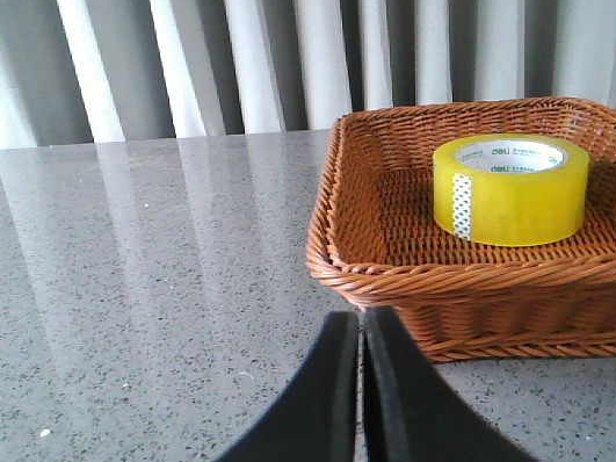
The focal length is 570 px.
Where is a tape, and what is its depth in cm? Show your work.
Location: (506, 188)
Edges: (434, 189), (585, 189)
Apparent size = 585 - 434 = 151 px
Actual size ≈ 10.8 cm
Distance from the camera = focal length · actual size / apparent size = 570 · 10.8 / 151 = 40.8 cm
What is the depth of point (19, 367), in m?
0.338
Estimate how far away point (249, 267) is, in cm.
42.8
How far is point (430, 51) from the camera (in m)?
0.743
